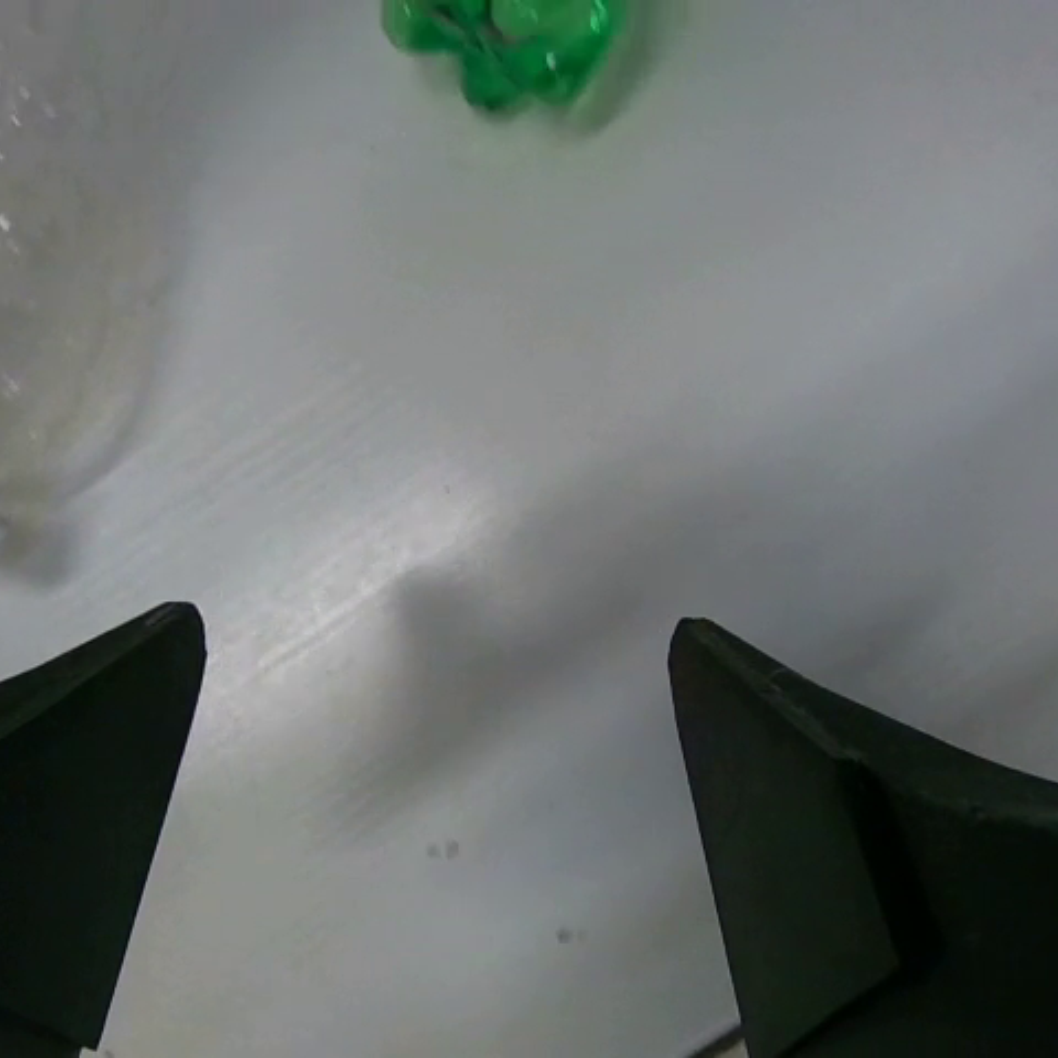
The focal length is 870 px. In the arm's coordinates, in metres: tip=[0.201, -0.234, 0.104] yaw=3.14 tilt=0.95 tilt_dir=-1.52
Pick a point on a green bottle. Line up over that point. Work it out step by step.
Green bottle: at (523, 49)
Where the gripper would land: (471, 619)
Error right in the picture ≈ 0.015 m
Error up in the picture ≈ 0.139 m
Picture right, in the arm's axes = (cos(yaw), sin(yaw)) = (cos(3.14), sin(3.14)) = (-1.000, 0.002)
Picture up, in the arm's axes = (-sin(yaw), cos(yaw)) = (-0.002, -1.000)
Move = error right × picture right + error up × picture up = 0.015 × (-1.000, 0.002) + 0.139 × (-0.002, -1.000) = (-0.015, -0.139) m
New position = tip + move = (0.201, -0.234) + (-0.015, -0.139) = (0.186, -0.373) m
Distance to move = √((-0.015)² + (-0.139)²) = 0.140 m
Lined up before the move (within 0.02 m)? 0.140 ≥ 0.02, so no
